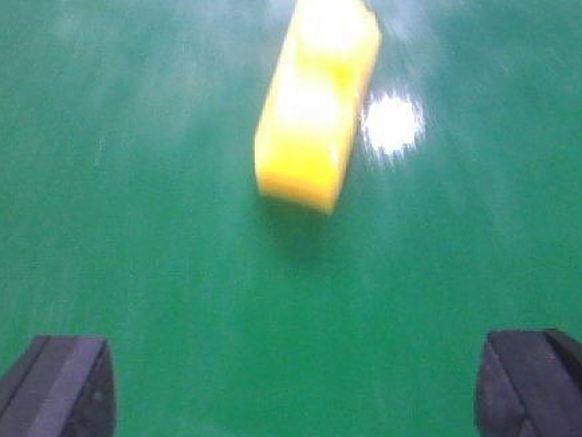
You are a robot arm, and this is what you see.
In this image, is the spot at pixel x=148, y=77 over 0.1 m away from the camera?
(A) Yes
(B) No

A

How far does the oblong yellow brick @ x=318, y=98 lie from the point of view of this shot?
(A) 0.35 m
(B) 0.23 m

B

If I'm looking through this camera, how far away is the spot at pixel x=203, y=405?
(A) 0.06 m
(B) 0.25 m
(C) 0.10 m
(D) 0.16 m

B

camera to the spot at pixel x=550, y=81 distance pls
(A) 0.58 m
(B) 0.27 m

B

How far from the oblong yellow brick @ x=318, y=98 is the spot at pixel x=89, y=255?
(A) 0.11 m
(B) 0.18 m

A

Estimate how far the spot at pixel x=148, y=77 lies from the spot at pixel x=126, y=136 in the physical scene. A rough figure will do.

0.03 m

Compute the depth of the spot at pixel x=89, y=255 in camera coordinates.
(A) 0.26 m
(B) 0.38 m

A

